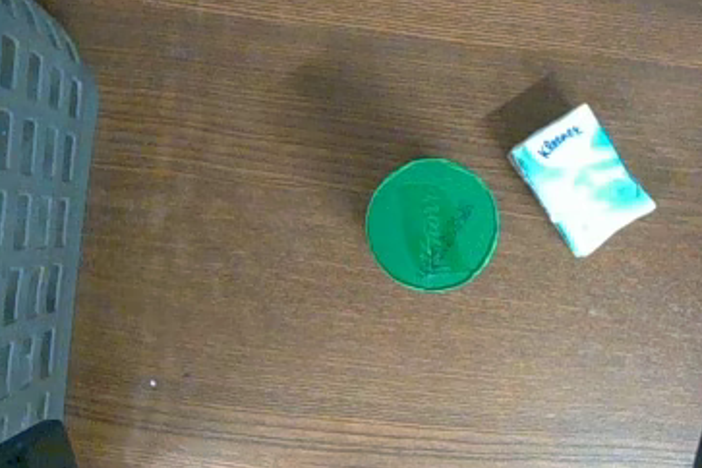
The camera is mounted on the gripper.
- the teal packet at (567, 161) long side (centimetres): 7.1
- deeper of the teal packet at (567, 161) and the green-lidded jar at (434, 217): teal packet
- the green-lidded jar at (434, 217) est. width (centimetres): 6.5
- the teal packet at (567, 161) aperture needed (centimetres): 5.0
